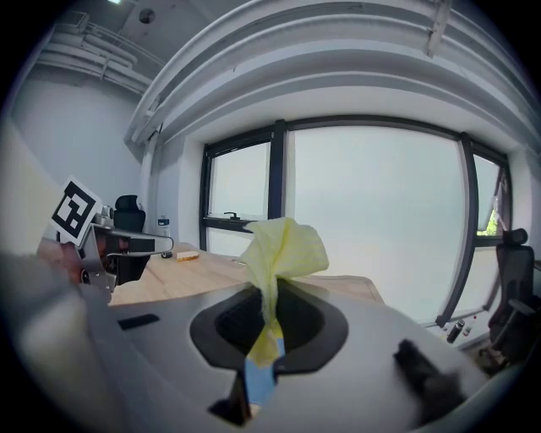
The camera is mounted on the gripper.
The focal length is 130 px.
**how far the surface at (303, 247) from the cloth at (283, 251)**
18mm

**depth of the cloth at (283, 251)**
106mm

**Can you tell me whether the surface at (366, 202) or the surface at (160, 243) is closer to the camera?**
the surface at (160, 243)

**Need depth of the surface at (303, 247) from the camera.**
107mm

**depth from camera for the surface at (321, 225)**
908mm

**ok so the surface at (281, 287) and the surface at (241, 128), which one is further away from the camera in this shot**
the surface at (241, 128)

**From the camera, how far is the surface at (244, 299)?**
67mm

